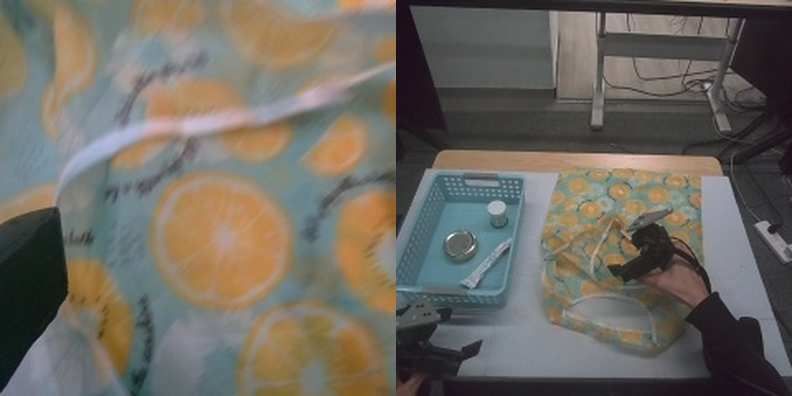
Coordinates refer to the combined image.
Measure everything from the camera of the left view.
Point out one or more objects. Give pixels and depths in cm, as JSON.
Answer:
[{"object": "fabric", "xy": [223, 230], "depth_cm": 12.9}, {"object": "white strap", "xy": [206, 124], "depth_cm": 14.9}]

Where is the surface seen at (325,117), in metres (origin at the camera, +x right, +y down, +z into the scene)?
(0.056, -0.035, 0.153)

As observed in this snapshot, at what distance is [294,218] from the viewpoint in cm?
13.4

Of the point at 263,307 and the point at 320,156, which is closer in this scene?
the point at 263,307

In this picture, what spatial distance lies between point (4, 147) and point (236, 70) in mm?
108

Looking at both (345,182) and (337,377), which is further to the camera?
(345,182)

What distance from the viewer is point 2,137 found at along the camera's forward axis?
16.1cm

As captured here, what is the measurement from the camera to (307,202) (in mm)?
137

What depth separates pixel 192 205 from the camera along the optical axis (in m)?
0.13

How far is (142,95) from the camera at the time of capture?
0.512 feet

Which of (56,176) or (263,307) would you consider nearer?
(263,307)

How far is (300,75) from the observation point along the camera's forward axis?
0.519 feet

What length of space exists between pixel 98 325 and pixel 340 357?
0.08 m

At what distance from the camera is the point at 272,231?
131 millimetres

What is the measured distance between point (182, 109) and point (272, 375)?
0.350 ft

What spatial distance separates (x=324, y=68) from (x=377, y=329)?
0.361 ft

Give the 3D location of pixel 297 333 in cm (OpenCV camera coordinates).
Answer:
(3.4, 4.6, 11.9)

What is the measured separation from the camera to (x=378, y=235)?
0.441 ft
